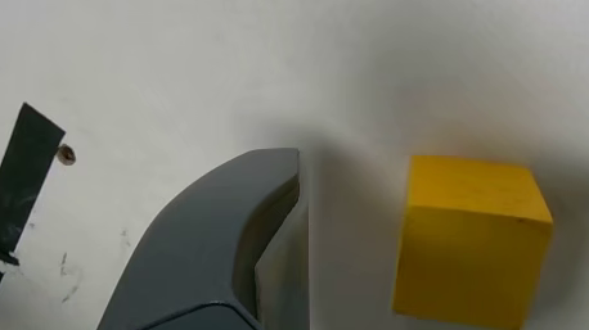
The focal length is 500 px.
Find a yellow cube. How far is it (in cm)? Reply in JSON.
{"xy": [471, 242], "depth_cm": 13.8}
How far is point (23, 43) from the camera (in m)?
0.18
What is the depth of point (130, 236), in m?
0.22
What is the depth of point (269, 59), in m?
0.17
